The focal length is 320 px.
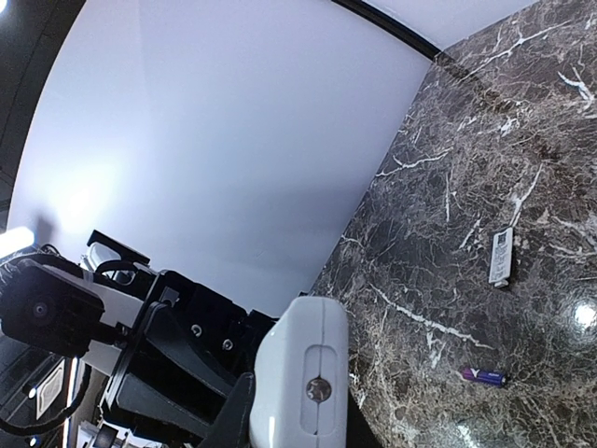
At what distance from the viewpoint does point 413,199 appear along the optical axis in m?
0.48

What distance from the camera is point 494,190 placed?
298 millimetres

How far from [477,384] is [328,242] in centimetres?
71.5

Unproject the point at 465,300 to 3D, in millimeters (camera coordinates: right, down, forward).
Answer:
(171, 73, 275)

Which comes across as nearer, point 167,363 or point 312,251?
point 167,363

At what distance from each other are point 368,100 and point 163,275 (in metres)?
0.69

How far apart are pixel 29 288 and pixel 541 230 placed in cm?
34.9

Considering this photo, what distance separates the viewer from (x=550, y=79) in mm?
250

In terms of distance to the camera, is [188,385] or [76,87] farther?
[76,87]

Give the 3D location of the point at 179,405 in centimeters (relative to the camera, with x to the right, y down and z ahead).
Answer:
(-4.9, 7.9, 12.0)

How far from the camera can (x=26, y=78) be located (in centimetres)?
193.6

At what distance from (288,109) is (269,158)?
12.5 cm

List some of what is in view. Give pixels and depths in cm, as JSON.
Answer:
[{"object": "white remote control", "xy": [501, 257], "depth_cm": 24.6}]

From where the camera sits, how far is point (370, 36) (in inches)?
27.13

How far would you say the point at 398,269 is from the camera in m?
0.43

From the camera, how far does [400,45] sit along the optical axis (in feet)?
2.28

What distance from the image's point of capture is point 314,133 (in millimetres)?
731
